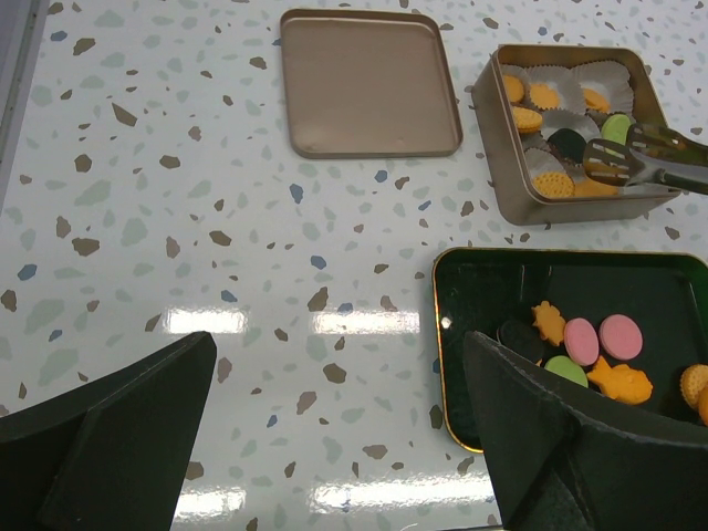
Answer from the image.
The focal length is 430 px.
### Robot self-check: advance 600 mm in gripper direction; still short of the gold tin at (597,207)?
No

### Q: lateral offset of the gold tin at (597,207) from the end effector's fingertips. Report lengths in mm. Count right as positive.
250

